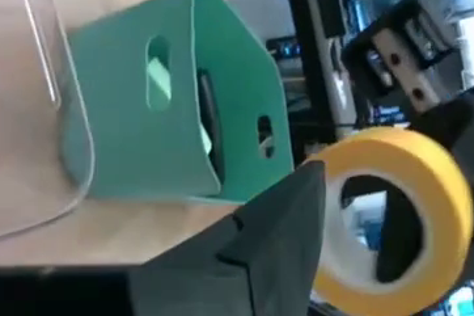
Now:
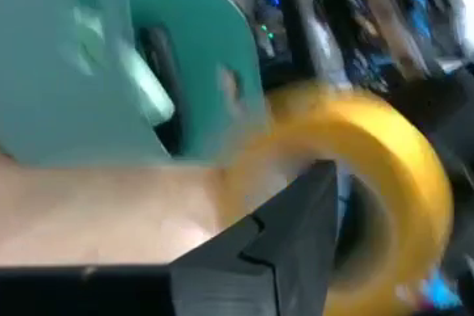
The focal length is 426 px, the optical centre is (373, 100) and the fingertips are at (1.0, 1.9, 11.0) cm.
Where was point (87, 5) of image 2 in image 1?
[159, 52]
